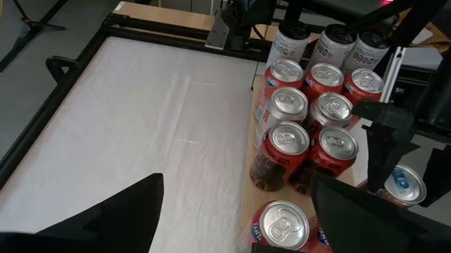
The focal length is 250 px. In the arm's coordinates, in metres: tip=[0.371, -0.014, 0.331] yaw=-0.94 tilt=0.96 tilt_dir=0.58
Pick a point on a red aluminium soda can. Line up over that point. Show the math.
Red aluminium soda can: at (331, 155)
Spot straight below the gripper: below the image
Error right in the image: about 0.161 m
Error up in the image: about 0.125 m
Image right, in the arm's axes = (cos(yaw), sin(yaw)) = (cos(-0.94), sin(-0.94)) = (0.590, -0.808)
Image up, in the arm's axes = (-sin(yaw), cos(yaw)) = (0.808, 0.590)
Move = error right * image right + error up * image up = 0.161 * (0.590, -0.808) + 0.125 * (0.808, 0.590) = (0.196, -0.056) m
Goal = tip + move = (0.371, -0.014) + (0.196, -0.056) = (0.567, -0.070) m
Length of the move = sqrt(0.196^2 + (-0.056)^2) = 0.204 m
Lined up before moving (within 0.02 m)? 0.204 >= 0.02, so no
